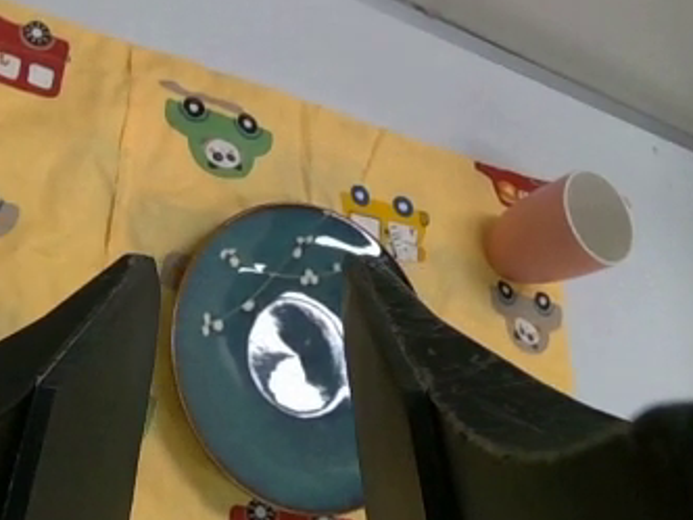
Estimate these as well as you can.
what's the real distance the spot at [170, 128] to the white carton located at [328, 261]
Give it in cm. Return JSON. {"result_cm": null}
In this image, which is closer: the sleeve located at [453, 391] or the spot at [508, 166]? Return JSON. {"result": null}
What's the distance between the spot at [266, 441] and the spot at [90, 9] (cm)? Return JSON. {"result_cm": 33.1}
What depth does the camera see the plate located at [293, 356] at (cm)? Return JSON. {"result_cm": 58.2}
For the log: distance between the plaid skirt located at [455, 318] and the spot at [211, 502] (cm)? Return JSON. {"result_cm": null}
